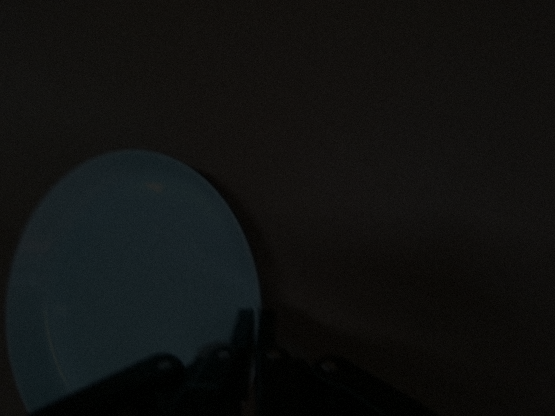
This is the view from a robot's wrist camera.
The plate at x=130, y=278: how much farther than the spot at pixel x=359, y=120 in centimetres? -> 4.0 centimeters
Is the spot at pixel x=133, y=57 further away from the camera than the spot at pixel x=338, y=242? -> yes
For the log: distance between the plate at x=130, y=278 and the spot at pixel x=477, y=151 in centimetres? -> 20.3 centimeters
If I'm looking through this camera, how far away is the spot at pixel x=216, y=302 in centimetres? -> 18.4 centimeters
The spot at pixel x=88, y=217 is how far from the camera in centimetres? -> 22.1 centimeters
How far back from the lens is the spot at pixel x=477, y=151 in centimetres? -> 14.8 centimeters
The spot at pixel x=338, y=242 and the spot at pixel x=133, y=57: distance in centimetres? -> 18.3 centimeters
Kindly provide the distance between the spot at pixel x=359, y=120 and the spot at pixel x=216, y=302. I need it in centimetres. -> 12.3 centimeters
